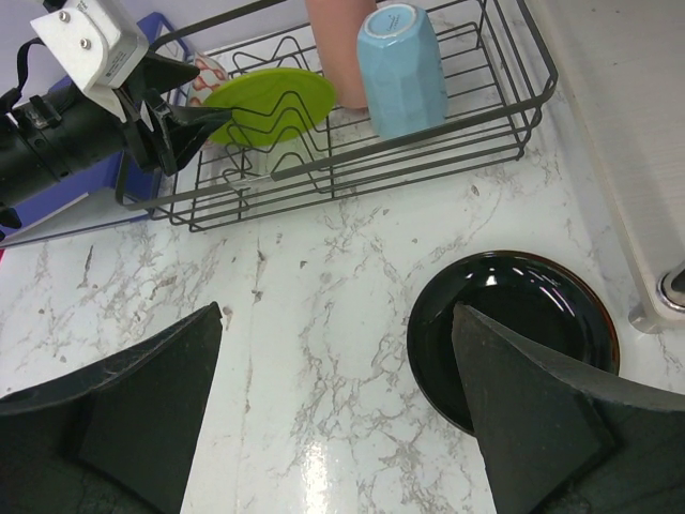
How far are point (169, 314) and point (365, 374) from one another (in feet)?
0.77

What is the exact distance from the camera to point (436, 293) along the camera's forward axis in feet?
1.20

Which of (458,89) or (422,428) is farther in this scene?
(458,89)

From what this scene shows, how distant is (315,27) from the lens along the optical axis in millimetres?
410

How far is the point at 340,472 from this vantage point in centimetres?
34.5

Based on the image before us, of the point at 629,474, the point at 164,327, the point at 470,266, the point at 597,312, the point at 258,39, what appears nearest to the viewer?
the point at 629,474

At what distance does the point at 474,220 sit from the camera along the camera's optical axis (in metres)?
0.41

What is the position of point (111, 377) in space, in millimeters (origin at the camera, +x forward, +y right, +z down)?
(86, -47, 25)

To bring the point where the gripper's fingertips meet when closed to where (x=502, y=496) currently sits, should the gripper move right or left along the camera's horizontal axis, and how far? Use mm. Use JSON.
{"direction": "right", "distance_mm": 43}

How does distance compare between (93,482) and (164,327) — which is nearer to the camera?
(93,482)

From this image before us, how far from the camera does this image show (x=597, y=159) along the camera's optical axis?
0.33 m

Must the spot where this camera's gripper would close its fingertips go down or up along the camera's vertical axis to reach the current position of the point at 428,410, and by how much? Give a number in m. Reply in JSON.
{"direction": "down", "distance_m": 0.106}

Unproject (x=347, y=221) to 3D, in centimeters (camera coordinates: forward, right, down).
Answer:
(44.8, 0.7, -4.0)

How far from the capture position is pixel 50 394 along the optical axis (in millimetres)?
75

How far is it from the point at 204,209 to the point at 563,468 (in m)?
0.47

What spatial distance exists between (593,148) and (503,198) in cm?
9.1

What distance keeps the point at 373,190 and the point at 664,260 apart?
0.855 ft

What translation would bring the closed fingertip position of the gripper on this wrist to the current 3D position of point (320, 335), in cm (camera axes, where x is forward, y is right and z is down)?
(25.3, -1.7, 5.4)

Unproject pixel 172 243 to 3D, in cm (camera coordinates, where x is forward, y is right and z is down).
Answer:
(50.6, -20.4, -1.8)

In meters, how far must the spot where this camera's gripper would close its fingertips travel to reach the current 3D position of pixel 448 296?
0.24

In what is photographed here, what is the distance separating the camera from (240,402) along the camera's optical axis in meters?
0.40

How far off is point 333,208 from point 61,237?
1.281 feet

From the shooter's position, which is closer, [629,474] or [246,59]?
[629,474]

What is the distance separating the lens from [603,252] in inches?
14.18

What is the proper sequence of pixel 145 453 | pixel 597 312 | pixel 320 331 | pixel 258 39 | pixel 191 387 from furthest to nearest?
1. pixel 258 39
2. pixel 320 331
3. pixel 597 312
4. pixel 191 387
5. pixel 145 453

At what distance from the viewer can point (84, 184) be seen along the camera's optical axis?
0.49 metres

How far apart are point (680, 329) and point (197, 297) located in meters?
0.44
